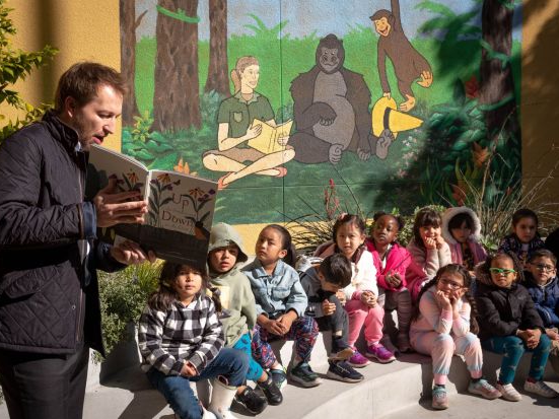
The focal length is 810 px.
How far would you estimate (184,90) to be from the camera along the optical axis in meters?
7.57

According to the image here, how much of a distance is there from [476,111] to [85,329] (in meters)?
7.07

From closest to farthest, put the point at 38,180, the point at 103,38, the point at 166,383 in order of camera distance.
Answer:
1. the point at 38,180
2. the point at 166,383
3. the point at 103,38

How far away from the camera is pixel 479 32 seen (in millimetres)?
8863

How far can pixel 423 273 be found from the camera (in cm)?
598

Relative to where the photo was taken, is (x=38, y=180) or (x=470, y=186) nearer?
(x=38, y=180)

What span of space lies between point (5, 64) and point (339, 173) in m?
4.21

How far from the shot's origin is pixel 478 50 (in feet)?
29.1

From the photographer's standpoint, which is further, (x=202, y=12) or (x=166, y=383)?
(x=202, y=12)

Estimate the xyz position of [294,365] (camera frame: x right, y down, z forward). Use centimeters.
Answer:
(10, 98, 511)

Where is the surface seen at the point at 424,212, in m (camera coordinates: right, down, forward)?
(1.10, 0.02, 6.16)

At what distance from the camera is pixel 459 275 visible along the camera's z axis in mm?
5492

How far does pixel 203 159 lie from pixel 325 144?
130 centimetres

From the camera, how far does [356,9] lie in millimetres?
8293

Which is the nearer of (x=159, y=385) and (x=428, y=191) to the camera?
(x=159, y=385)

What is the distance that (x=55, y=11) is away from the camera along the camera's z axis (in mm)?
7104

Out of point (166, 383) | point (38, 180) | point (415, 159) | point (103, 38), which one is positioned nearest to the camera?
point (38, 180)

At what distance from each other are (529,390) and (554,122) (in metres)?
4.31

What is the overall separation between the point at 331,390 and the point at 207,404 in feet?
2.96

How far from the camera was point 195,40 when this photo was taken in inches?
300

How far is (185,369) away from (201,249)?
5.59 ft

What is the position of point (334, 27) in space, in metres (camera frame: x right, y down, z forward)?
(0.56, -1.84, 8.22)

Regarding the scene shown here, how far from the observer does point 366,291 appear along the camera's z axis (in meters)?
5.57
